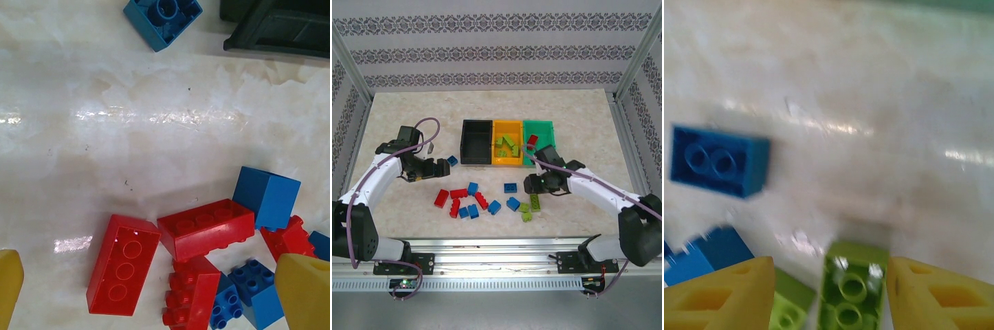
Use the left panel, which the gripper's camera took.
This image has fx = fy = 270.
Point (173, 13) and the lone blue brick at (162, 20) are eight millimetres apart.
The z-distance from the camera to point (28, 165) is one hundred sixty-two millimetres.
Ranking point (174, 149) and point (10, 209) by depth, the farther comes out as point (174, 149).
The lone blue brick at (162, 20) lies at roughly one hundred fifty-six millimetres from the camera.
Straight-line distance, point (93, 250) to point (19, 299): fifty-nine millimetres.
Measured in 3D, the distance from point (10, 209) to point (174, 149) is one hundred sixteen millimetres.
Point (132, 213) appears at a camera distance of one hundred ninety-five millimetres.
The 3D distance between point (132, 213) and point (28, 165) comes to seventy-eight millimetres.
